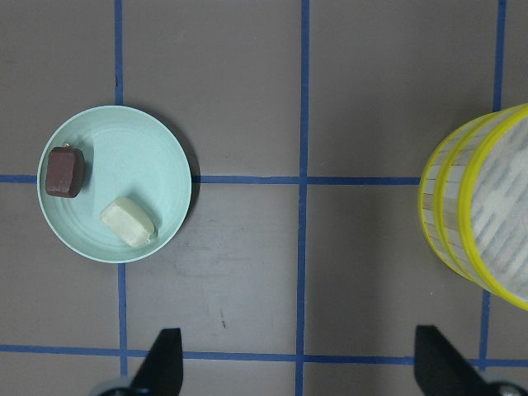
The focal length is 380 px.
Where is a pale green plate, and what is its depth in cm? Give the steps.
Pixel: (136, 161)
Edges: (114, 106), (114, 262)
Size in pixels = 262 - 106 = 156 px
Actual size ≈ 19.9 cm
Distance = focal length * actual size / size in pixels = 380 * 19.9 / 156 = 48.5 cm
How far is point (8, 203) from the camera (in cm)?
51.5
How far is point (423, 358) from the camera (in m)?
0.138
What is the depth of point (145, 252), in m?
0.487
